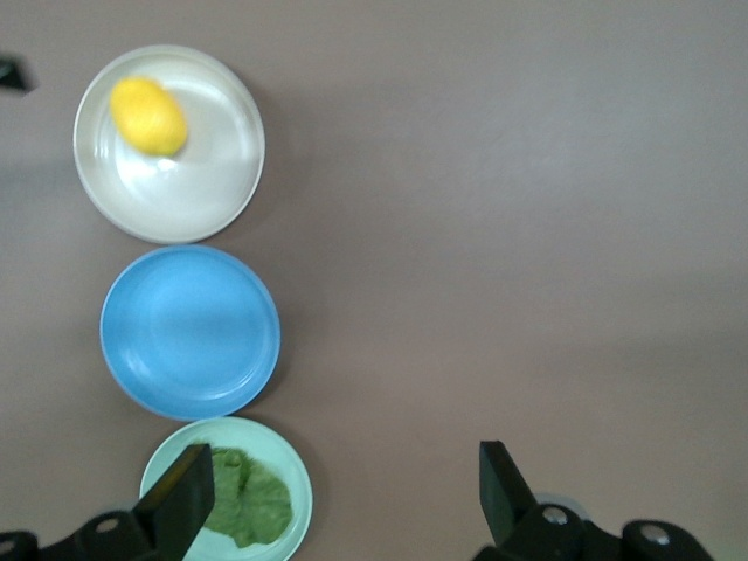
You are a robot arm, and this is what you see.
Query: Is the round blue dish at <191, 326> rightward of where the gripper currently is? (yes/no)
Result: no
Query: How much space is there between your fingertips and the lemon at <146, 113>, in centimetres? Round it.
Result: 40 cm
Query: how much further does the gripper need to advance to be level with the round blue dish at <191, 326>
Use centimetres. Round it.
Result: 34 cm
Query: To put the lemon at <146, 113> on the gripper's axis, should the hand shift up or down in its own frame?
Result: up
